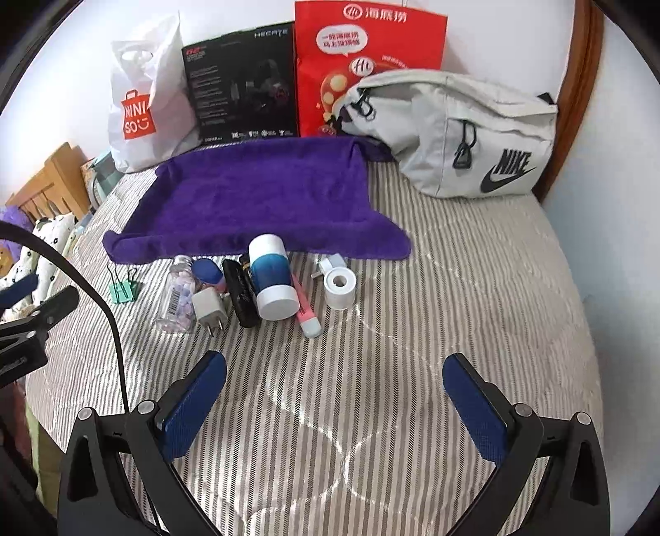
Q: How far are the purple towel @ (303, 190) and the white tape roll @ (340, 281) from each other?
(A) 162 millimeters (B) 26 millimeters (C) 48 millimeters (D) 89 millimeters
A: (A)
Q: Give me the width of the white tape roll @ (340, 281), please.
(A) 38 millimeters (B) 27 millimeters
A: (B)
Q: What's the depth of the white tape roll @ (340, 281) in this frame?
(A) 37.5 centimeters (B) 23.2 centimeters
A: (B)
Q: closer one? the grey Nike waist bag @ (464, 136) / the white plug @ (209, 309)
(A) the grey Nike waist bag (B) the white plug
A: (B)
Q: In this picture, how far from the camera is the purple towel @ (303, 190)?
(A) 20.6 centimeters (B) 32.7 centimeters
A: (B)
